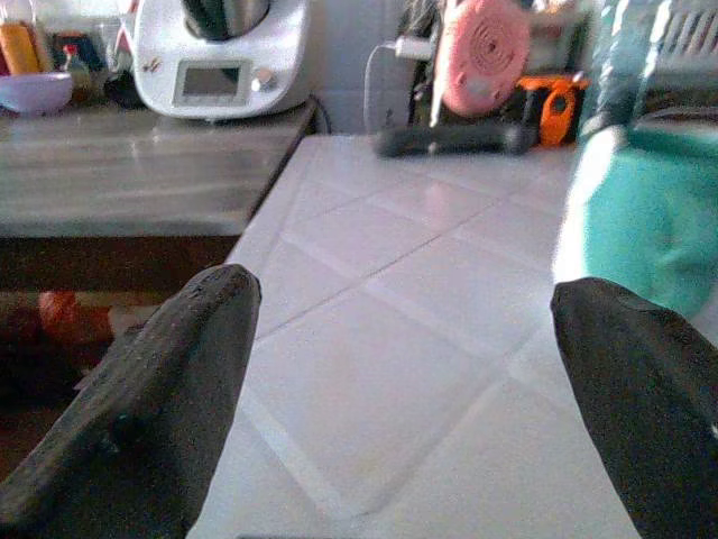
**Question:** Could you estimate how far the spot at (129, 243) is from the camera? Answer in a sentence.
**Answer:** The spot at (129, 243) is at a depth of 16.4 in.

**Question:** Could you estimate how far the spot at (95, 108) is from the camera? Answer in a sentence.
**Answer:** The spot at (95, 108) is at a depth of 36.6 in.

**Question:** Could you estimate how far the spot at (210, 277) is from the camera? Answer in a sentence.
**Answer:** The spot at (210, 277) is at a depth of 3.4 in.

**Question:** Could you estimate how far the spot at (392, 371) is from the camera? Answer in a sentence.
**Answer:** The spot at (392, 371) is at a depth of 8.7 in.

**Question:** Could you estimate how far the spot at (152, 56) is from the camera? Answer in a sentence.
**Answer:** The spot at (152, 56) is at a depth of 29.8 in.

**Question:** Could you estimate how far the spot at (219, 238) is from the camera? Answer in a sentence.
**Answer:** The spot at (219, 238) is at a depth of 16.0 in.

